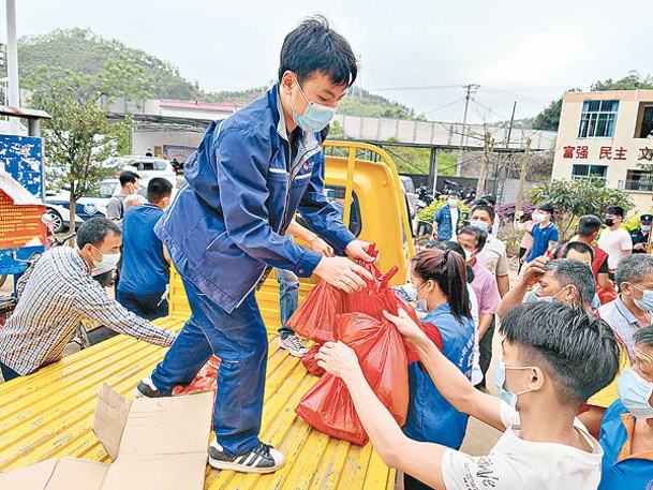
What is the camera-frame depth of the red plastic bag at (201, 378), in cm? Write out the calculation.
Edges: (173, 395), (217, 357)
Physical size across the line of sight ≈ 29.9 cm
Apparent size = √((217 - 173)² + (395 - 357)²) = 58 px
Focal length ≈ 440 px
Distance from the camera = focal length × physical size / apparent size = 440 × 29.9 / 58 = 226.8 cm
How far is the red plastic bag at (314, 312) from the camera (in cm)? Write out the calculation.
Edges: (336, 288), (303, 338)
Physical size across the line of sight ≈ 31.2 cm
Apparent size = √((336 - 303)² + (338 - 288)²) = 60 px
Distance from the camera = focal length × physical size / apparent size = 440 × 31.2 / 60 = 228.8 cm
